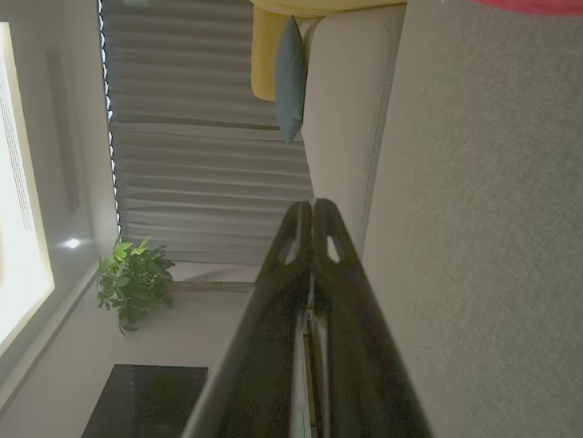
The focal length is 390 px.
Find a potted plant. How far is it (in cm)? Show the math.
Location: (132, 282)
Edge pixels: (99, 307), (165, 252)
Size in the image = √((165 - 99)² + (307 - 252)²) = 86 px
Real size ≈ 75.8 cm
Depth = focal length × real size / size in the image = 390 × 75.8 / 86 = 343.7 cm
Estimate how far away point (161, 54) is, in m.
3.62
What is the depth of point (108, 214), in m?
4.16
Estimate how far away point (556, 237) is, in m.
0.17
